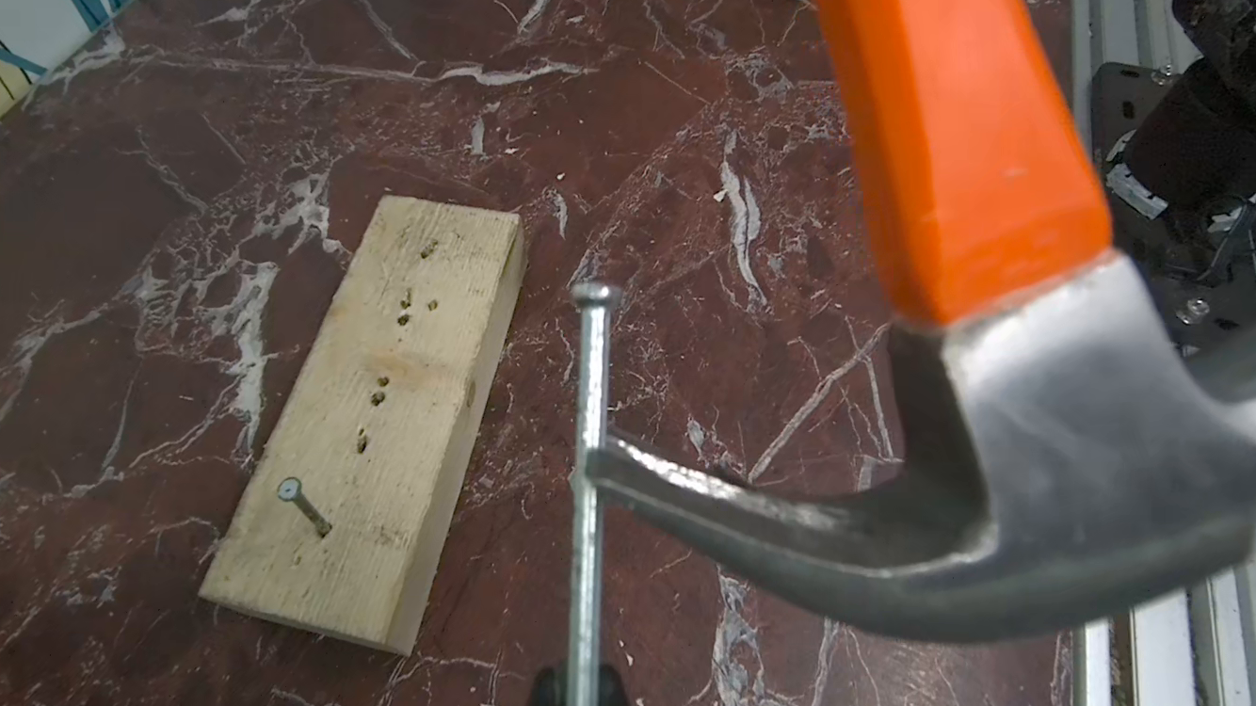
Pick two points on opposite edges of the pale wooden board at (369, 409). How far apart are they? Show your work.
Actual size ≈ 20.0 cm
Edge pixels: (304, 627), (432, 202)
Size in the image = √((432 - 304)² + (627 - 202)²) = 444 px
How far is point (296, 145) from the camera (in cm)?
43.1
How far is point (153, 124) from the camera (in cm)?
44.7
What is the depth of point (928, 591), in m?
0.075
